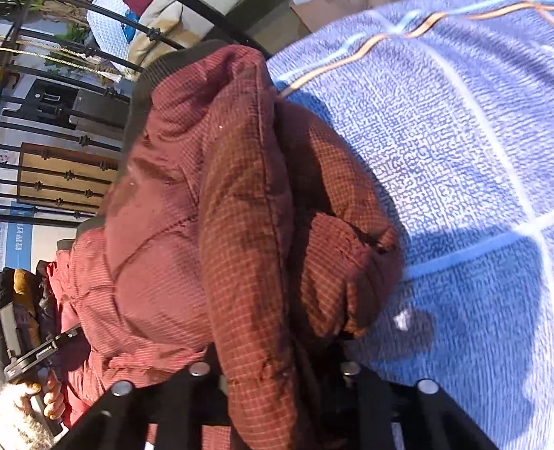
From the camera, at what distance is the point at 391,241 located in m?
0.090

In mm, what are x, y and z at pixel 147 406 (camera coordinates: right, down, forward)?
(-40, 54, 58)

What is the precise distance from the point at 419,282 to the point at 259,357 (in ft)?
0.249

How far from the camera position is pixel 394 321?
0.327 ft

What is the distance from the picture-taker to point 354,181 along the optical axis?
9.5 cm

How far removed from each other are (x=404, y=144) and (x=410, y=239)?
0.152ft

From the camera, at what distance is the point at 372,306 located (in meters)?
0.083

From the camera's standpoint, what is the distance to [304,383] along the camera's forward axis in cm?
6.5

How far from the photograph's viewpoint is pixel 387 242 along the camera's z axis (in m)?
0.090

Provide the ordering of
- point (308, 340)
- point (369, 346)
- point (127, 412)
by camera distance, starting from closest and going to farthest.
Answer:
point (127, 412), point (308, 340), point (369, 346)

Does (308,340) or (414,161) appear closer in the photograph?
(308,340)

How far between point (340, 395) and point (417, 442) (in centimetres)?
2.8

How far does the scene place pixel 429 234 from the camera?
0.327 ft

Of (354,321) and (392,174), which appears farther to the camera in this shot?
(392,174)

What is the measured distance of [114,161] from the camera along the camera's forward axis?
917 millimetres

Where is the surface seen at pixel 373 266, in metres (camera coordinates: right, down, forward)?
(0.032, 0.013, 0.082)

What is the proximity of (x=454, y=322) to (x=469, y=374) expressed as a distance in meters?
0.026

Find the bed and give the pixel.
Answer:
(488, 177)
